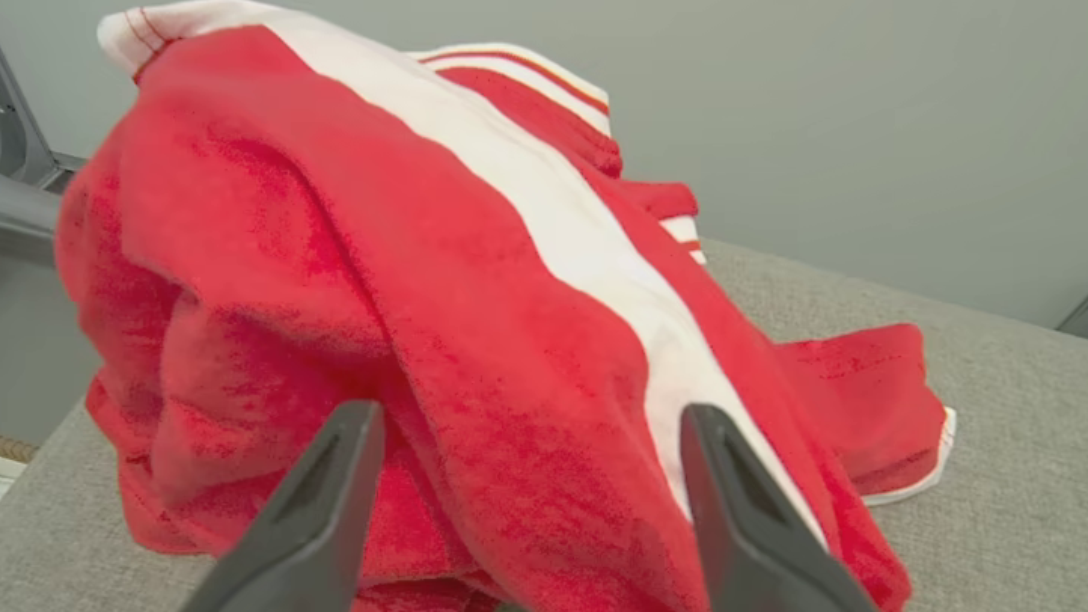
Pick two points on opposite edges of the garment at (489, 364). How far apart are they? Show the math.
Physical size ≈ 23.5 cm
Opposite edges: (60, 273), (945, 461)
Size in the image = √((945 - 60)² + (461 - 273)²) = 905 px
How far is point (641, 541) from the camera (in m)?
0.129
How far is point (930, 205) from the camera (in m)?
0.522
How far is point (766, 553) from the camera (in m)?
0.077
